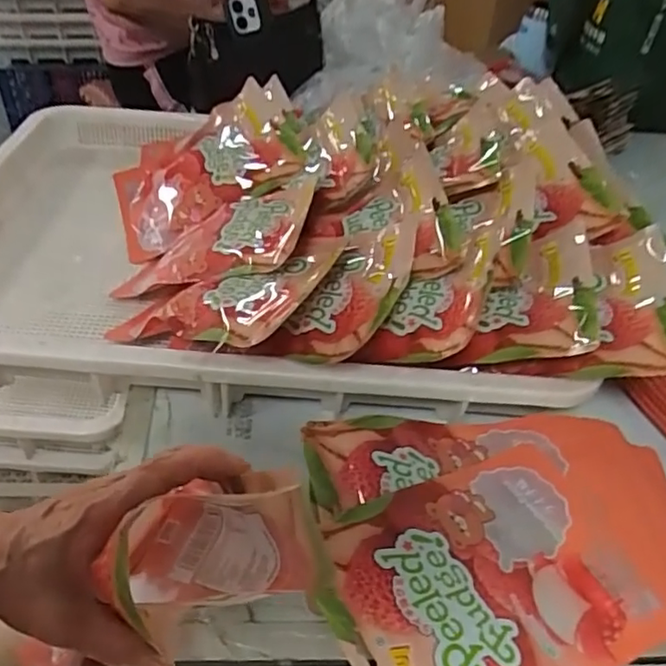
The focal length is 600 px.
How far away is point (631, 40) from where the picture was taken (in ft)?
3.226

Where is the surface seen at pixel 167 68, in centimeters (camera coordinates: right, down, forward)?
(-33.1, -51.4, 124.5)

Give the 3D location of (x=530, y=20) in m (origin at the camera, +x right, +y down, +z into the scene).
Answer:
(0.324, -0.511, 1.112)

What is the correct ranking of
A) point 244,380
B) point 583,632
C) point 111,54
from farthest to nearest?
1. point 111,54
2. point 244,380
3. point 583,632

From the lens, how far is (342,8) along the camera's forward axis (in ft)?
3.241

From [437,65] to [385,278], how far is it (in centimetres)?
51.4

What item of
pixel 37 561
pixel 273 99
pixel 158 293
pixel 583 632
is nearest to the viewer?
pixel 37 561

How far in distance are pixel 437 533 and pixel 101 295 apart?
0.404 meters

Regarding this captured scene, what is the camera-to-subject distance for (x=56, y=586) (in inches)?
9.69

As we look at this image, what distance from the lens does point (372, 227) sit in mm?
567

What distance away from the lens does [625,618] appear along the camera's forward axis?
1.253 feet

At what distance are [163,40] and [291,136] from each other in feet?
2.105

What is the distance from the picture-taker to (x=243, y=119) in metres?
0.726

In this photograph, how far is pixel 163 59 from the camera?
122.8 cm

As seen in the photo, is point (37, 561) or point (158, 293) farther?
point (158, 293)

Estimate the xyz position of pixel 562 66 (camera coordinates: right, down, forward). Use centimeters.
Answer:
(36.8, -42.5, 108.0)

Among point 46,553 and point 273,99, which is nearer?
point 46,553

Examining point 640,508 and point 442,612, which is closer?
point 442,612

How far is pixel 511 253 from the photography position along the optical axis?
21.63 inches

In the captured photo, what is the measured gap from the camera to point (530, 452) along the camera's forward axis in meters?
0.471

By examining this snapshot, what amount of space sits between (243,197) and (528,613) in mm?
463

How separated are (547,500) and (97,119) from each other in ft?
2.460

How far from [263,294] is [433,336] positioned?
0.139 metres
